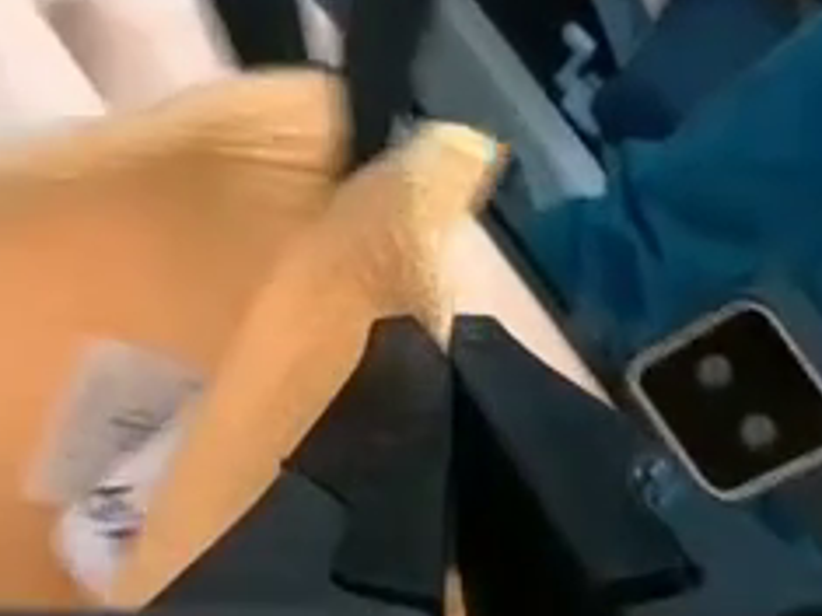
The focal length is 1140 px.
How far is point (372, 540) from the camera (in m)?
0.065
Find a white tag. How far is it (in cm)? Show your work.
Pixel: (138, 383)
Endpoints: (25, 489), (158, 355)
Apparent size = √((158 − 25)² + (489 − 355)²) = 189 px
Actual size ≈ 2.8 cm
Depth = focal length × actual size / apparent size = 1140 × 2.8 / 189 = 16.9 cm
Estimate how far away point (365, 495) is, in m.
0.070
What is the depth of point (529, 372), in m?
0.091
